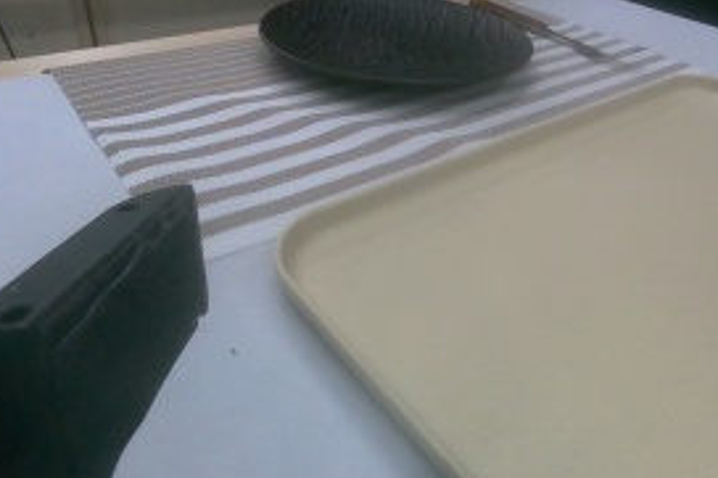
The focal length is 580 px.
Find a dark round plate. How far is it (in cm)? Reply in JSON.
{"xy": [384, 38], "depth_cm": 47.2}
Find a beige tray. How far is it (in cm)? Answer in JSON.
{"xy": [513, 283], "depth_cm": 23.7}
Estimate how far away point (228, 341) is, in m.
0.201
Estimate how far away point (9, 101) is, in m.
0.343
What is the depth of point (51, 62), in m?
0.408
